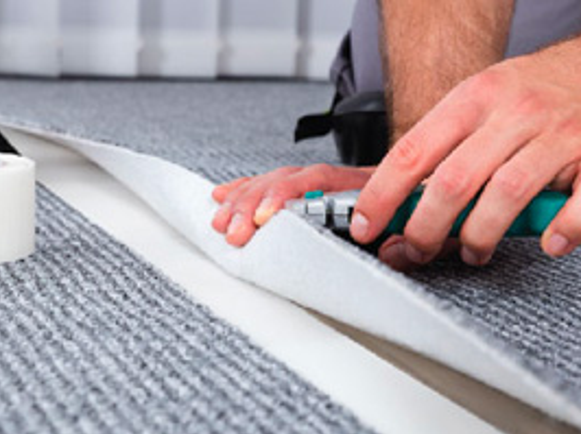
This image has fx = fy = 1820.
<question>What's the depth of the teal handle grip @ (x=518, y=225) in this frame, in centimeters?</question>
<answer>91.5</answer>
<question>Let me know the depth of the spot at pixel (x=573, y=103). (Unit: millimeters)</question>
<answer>927</answer>
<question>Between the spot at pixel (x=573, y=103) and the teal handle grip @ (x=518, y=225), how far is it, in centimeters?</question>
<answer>7.0</answer>
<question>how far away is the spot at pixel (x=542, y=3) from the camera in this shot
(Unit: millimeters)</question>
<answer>1525</answer>
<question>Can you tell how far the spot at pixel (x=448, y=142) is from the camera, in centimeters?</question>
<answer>90.9</answer>
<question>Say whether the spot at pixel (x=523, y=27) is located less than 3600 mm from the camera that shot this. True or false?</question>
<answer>true</answer>
